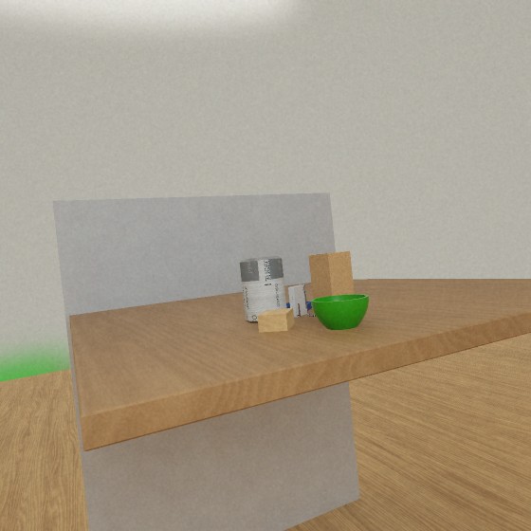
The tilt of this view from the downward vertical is 89 degrees.
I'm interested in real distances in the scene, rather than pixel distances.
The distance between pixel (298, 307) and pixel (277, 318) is 12.8 centimeters.
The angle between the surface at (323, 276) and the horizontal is 90 degrees.
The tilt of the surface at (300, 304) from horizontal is 89 degrees.
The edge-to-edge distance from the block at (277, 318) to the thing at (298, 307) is 6.1 centimeters.
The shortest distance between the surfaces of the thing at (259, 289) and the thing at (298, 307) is 0.6 centimeters.
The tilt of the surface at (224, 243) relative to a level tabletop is 90 degrees.
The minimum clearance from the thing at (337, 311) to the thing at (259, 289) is 10.1 centimeters.
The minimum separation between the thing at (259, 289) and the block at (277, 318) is 2.2 centimeters.
